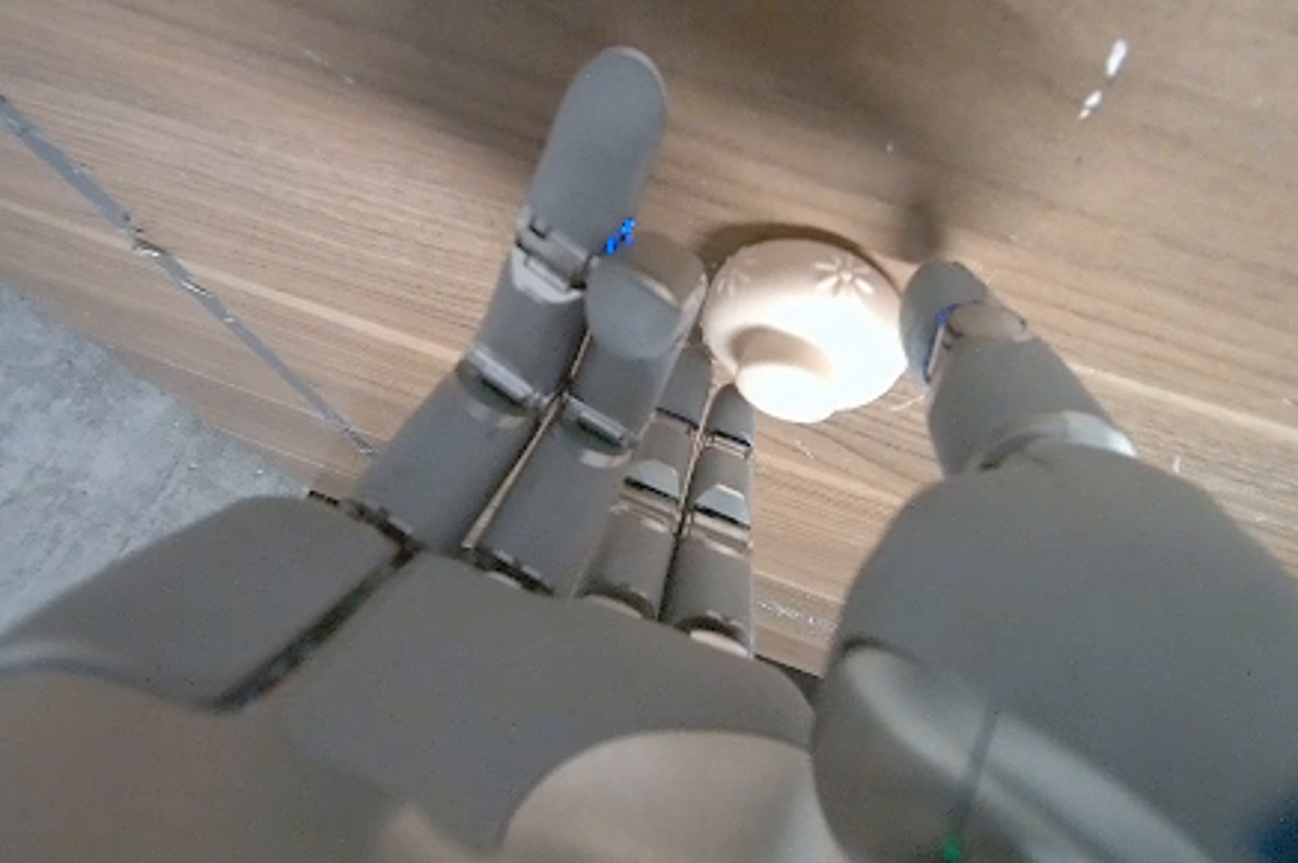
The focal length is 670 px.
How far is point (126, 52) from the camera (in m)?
0.18
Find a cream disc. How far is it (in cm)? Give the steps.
Position in the image: (808, 322)
Endpoints: (793, 235), (810, 421)
Size in pixels = √((810 − 793)² + (421 − 235)²) = 187 px
Actual size ≈ 4.1 cm
Depth = focal length × actual size ÷ size in pixels = 670 × 4.1 ÷ 187 = 14.7 cm
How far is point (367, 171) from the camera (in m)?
0.19
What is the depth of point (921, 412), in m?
0.20
